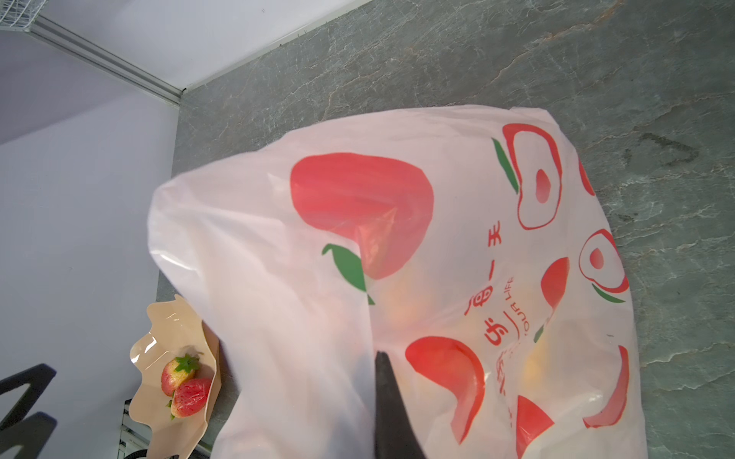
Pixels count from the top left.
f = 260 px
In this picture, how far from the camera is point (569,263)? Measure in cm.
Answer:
Around 18.6 cm.
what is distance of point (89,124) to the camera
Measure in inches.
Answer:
About 22.6 in from the camera.
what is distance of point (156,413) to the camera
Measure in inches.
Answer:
Around 18.4 in.
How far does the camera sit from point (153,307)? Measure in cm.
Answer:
It's 48.5 cm away.
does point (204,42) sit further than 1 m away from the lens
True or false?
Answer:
False
